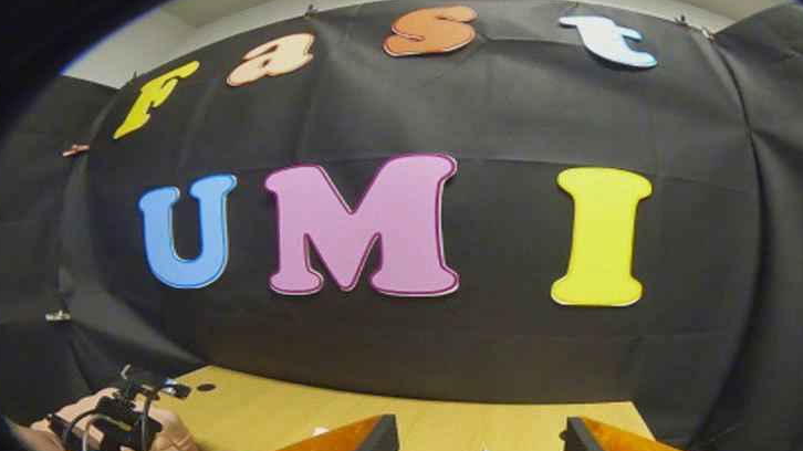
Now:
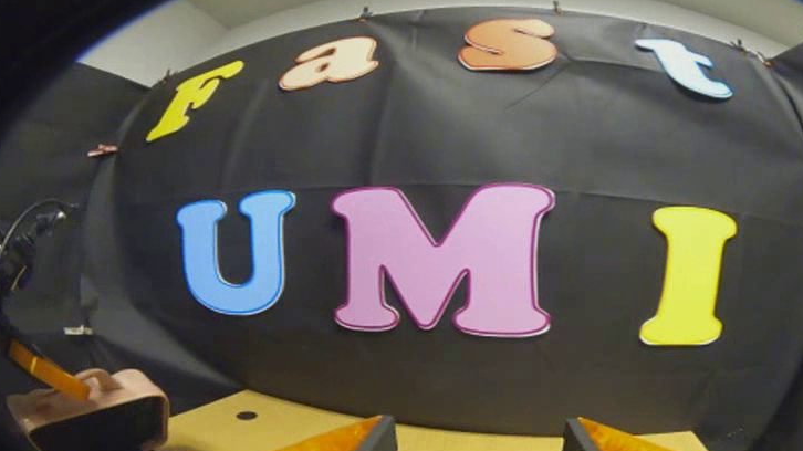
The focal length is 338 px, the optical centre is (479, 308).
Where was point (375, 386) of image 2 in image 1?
[310, 350]
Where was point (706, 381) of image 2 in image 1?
[634, 346]
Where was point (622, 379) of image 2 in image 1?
[542, 341]
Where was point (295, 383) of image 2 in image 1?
[243, 351]
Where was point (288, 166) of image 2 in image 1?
[230, 152]
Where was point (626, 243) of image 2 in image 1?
[536, 206]
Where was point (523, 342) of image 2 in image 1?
[436, 301]
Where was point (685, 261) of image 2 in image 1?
[593, 220]
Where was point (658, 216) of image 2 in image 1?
[563, 177]
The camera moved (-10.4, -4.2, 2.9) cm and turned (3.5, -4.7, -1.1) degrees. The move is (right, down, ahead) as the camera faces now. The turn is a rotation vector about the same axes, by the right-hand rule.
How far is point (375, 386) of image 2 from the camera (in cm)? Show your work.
Match in image 1: (310, 350)
Lens distortion: too large to triangulate
Estimated depth ≈ 62.1 cm
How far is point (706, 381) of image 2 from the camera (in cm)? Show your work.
Match in image 1: (634, 346)
Lens distortion: too large to triangulate
Estimated depth ≈ 55.4 cm
